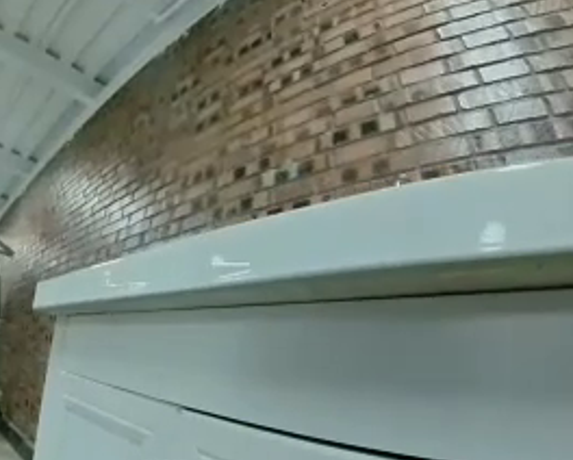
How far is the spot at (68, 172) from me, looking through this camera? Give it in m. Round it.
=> 2.10 m
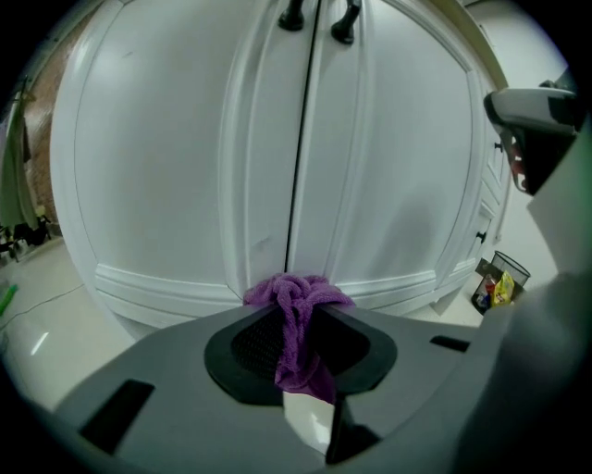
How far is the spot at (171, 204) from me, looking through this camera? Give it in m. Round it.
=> 0.09 m
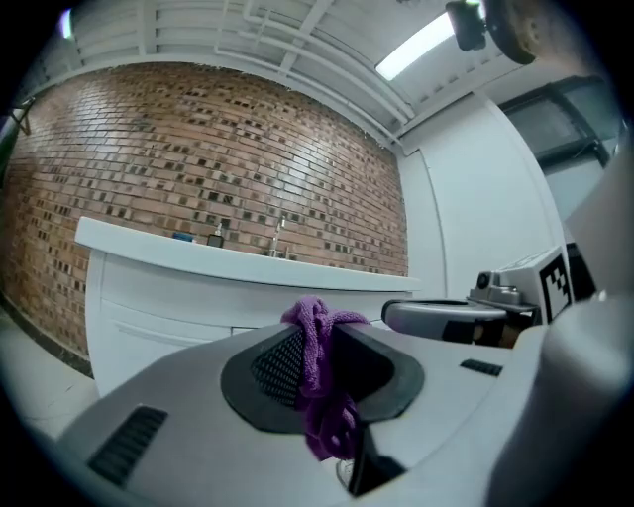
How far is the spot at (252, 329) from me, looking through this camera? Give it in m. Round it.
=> 0.27 m
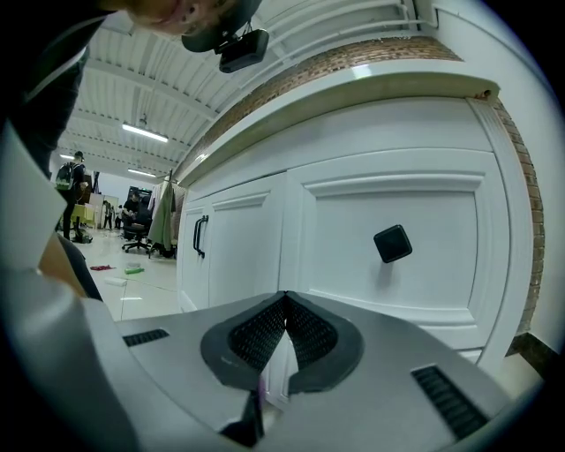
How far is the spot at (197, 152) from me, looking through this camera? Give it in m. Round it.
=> 2.18 m
